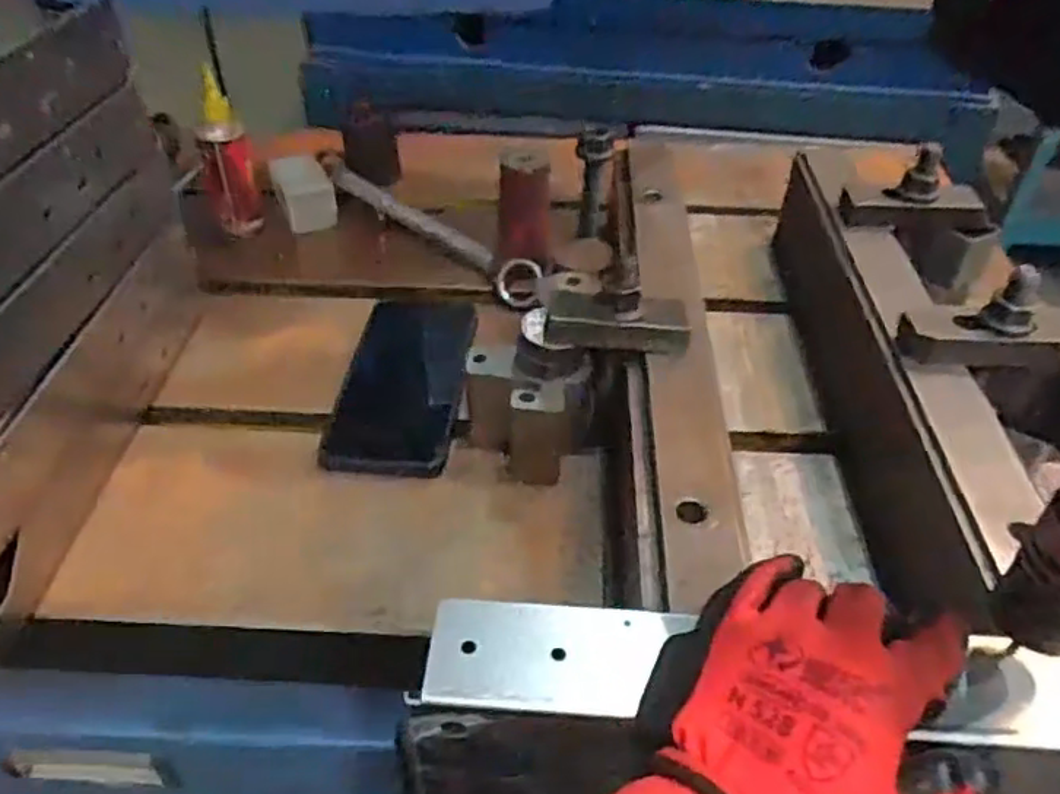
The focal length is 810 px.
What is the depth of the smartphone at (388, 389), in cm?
55.0
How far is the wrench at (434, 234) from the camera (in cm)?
70.0
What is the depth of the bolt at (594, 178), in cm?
57.3
